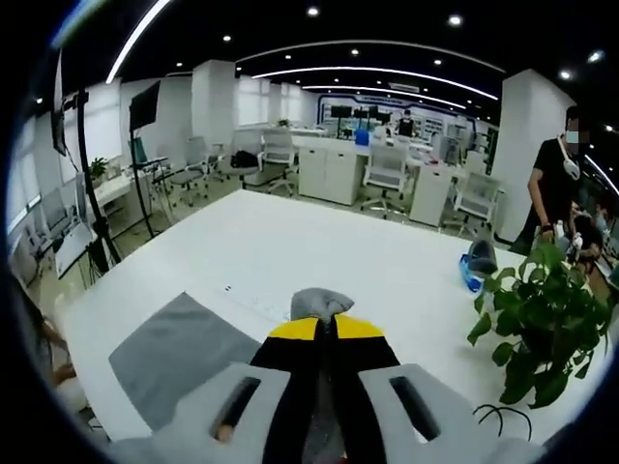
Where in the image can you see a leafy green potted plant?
[537, 314]

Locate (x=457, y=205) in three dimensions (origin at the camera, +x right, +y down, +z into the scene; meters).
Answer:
(1.599, -0.240, 1.983)

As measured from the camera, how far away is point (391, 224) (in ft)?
2.753

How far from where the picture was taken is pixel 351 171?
97.72 inches

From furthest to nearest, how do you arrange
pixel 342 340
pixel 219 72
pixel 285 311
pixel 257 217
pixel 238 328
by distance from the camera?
pixel 219 72 > pixel 257 217 > pixel 285 311 > pixel 238 328 > pixel 342 340

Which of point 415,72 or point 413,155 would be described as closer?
point 413,155

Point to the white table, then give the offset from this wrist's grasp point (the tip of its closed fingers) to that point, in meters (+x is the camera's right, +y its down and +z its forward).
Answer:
(319,242), offset (-0.012, 0.000, 0.581)

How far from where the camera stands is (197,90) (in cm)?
302.1

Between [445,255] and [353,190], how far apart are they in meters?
2.081

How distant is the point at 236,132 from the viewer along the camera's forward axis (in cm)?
253.9

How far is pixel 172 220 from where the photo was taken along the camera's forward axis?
209.9cm

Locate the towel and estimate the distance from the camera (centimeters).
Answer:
[174,353], 30.0 centimeters

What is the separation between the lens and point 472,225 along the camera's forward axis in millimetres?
2353

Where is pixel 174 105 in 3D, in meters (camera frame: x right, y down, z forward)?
(-3.266, -2.708, 3.140)

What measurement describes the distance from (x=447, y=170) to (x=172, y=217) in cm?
346.6

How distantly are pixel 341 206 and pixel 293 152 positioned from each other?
987mm

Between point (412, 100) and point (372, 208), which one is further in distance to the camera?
point (412, 100)

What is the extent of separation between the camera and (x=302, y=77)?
17.202 feet

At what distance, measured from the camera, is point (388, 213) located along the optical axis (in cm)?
258.0

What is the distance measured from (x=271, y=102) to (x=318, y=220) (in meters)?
6.068
